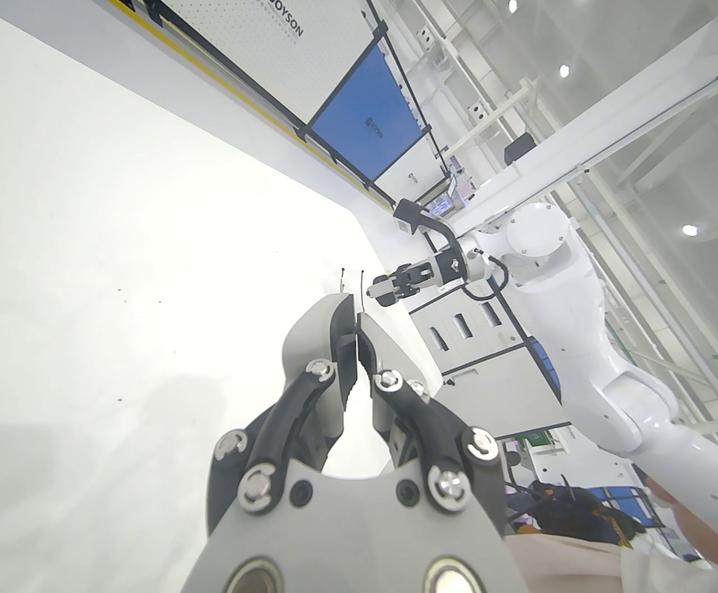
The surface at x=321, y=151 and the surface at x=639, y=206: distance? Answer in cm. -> 402.8 cm
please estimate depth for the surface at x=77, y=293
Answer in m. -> It's 0.191 m away.
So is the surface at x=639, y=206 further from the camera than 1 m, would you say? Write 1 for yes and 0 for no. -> 1
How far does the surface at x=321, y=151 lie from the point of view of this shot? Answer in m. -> Around 2.627 m.
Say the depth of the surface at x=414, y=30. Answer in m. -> Somewhere near 3.545 m.
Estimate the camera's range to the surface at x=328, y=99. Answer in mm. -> Somewhere near 2070 mm.
